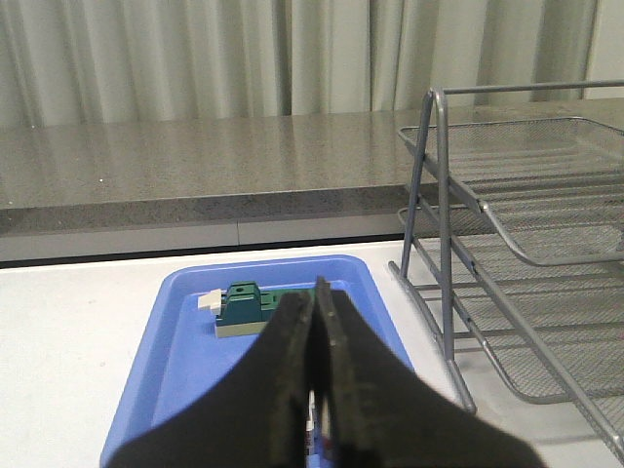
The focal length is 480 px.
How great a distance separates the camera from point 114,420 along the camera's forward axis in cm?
40.0

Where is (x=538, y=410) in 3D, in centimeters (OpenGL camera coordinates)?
(20.3, -17.8, -43.3)

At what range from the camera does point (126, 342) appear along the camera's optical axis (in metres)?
0.542

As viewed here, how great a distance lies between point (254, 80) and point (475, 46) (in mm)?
578

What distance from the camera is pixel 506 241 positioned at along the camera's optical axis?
1.204ft

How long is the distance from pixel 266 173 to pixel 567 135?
0.458 m

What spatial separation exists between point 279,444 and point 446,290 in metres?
0.423

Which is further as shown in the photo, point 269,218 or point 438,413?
point 269,218

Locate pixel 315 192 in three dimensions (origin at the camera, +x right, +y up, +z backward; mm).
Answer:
(4, 30, -722)

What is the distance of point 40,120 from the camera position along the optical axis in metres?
1.224

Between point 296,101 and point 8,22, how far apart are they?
2.325ft

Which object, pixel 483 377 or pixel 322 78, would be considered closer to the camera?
pixel 483 377

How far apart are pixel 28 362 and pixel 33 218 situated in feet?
0.824

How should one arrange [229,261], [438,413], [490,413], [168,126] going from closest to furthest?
1. [438,413]
2. [490,413]
3. [229,261]
4. [168,126]

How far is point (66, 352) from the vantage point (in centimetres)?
53.0

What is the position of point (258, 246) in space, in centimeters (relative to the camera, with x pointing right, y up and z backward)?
(-8.5, -5.3, -75.5)

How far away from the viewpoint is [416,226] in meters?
0.626

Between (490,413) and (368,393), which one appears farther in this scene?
(490,413)

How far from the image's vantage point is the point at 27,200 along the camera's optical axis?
0.711 metres

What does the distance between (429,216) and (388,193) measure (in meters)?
0.218

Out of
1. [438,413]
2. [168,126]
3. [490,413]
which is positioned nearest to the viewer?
[438,413]

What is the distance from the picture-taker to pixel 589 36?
1.262m

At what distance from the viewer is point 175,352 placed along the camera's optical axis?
518 mm
